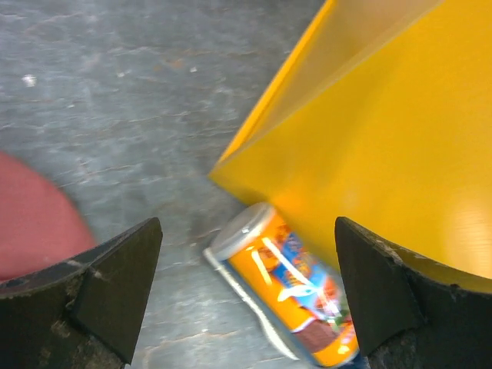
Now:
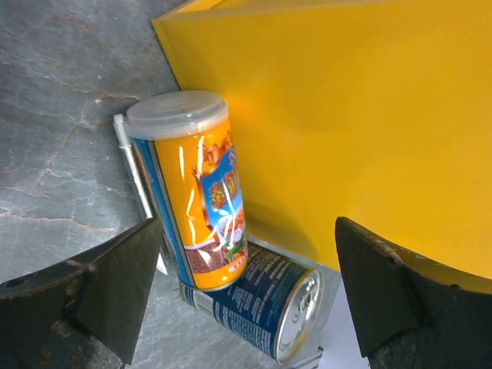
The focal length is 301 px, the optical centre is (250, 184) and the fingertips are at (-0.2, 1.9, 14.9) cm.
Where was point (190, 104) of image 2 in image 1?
[245, 221]
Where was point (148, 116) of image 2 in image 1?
[222, 241]
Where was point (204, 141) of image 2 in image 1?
[258, 245]
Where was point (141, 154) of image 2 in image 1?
[229, 270]
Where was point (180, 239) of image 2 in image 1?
[284, 325]
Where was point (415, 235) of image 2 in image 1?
out of view
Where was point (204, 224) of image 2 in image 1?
[296, 307]
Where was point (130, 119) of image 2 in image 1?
[213, 249]
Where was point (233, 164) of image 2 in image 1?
[297, 249]
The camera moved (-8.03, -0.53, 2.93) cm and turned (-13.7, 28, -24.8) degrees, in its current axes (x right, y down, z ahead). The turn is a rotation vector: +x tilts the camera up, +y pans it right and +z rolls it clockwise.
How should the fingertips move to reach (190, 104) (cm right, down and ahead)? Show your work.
Same point in image 1: (245, 221)
Lens distortion: small
With the camera's turn undone = (245, 221) rotated by (13.7, -28, 24.8) degrees = (86, 108)
Shift in x = 86 − 190 = -104 px
Pixels from centre = 86 − 250 = -164 px
Depth = (focal length × move right − pixels from centre × move ahead) ÷ shift = (301 × (-8.03) − (-164) × 2.93) ÷ (-104) = (-2417.03 − (-480.52)) ÷ (-104) = -1936.51 ÷ (-104) = 18.6 cm
Right of the camera = (x − centre x) × depth ÷ focal length = (190 − 250) × 18.6 ÷ 301 = -3.7 cm
Down from the camera = (y − centre y) × depth ÷ focal length = (104 − 184) × 18.6 ÷ 301 = -4.9 cm
From the fingertips = (right, down, depth) − fingertips = (-3.7, -4.9, 18.6) − (-0.2, 1.9, 14.9) = (-3.5, -6.8, 3.7) cm
If I closed now, would that point be between the fingertips? no
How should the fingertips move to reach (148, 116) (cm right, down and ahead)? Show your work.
Same point in image 1: (222, 241)
Lens distortion: small
With the camera's turn undone = (222, 241) rotated by (13.7, -28, 24.8) degrees = (48, 117)
Shift in x = 48 − 148 = -100 px
Pixels from centre = 48 − 250 = -202 px
Depth = (focal length × move right − pixels from centre × move ahead) ÷ shift = (301 × (-8.03) − (-202) × 2.93) ÷ (-100) = (-2417.03 − (-591.86)) ÷ (-100) = -1825.17 ÷ (-100) = 18.3 cm
Right of the camera = (x − centre x) × depth ÷ focal length = (148 − 250) × 18.3 ÷ 301 = -6.2 cm
Down from the camera = (y − centre y) × depth ÷ focal length = (116 − 184) × 18.3 ÷ 301 = -4.1 cm
From the fingertips = (right, down, depth) − fingertips = (-6.2, -4.1, 18.3) − (-0.2, 1.9, 14.9) = (-6.0, -6.0, 3.4) cm
If I closed now, would that point be between the fingertips? no
